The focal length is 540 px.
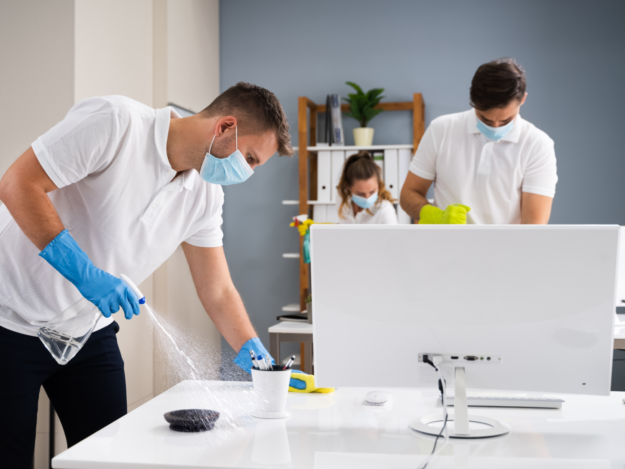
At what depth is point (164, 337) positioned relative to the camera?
3.13m

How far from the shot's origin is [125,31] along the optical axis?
2.90m

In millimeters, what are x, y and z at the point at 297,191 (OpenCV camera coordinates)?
(-108, -307, 3898)

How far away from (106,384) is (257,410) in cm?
46

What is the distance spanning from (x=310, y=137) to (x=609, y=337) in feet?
9.85

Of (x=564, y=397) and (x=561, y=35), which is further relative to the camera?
(x=561, y=35)

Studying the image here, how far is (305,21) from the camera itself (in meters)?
3.87

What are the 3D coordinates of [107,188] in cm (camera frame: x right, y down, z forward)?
(-50, -11, 133)

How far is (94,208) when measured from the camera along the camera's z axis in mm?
1344

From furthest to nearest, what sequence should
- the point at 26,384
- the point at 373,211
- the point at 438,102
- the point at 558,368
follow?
1. the point at 438,102
2. the point at 373,211
3. the point at 26,384
4. the point at 558,368

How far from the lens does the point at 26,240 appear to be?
1.29 meters

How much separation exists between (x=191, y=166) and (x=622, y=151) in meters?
3.18

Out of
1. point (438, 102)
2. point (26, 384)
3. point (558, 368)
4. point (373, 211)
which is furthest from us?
point (438, 102)

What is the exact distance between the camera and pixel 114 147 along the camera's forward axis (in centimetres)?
128

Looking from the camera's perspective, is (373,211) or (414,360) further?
(373,211)

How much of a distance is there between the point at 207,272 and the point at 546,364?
0.94 meters

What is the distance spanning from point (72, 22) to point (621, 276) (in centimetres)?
268

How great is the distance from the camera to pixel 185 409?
116cm

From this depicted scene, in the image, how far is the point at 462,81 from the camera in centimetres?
370

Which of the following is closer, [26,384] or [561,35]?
[26,384]

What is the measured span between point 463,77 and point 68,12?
2468mm

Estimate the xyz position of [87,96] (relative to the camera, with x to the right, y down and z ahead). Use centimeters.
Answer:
(-106, -65, 257)

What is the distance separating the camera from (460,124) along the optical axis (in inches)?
81.8
